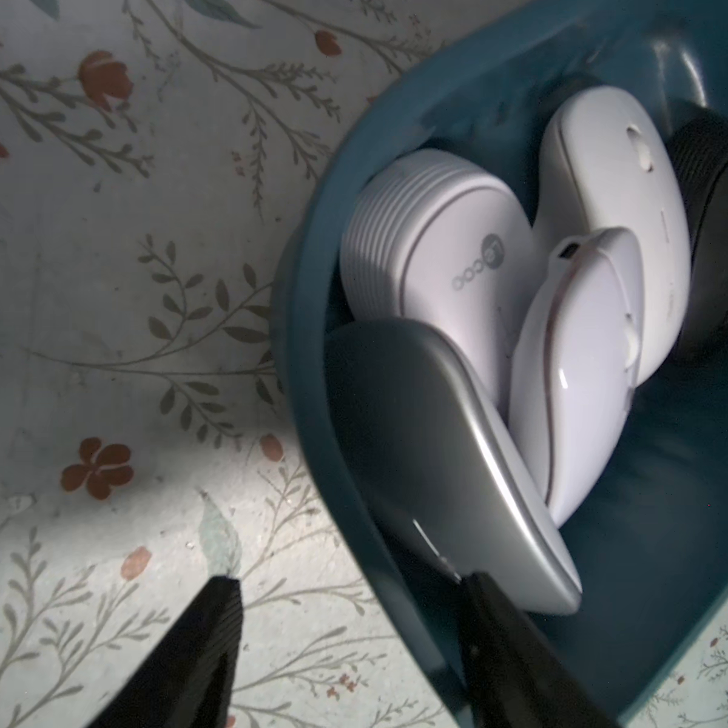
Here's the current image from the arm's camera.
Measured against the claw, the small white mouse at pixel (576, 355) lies right.
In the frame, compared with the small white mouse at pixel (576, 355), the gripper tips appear lower.
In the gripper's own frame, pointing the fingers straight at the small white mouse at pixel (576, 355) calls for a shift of 5.5 centimeters to the right and 4.6 centimeters up.
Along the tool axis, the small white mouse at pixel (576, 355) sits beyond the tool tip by 2.4 centimeters.
